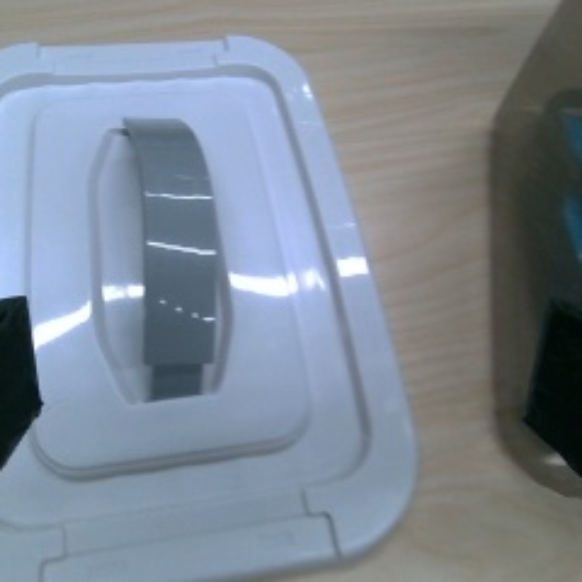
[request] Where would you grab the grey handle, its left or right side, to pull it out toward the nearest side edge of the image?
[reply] left
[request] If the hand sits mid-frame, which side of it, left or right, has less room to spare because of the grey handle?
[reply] left
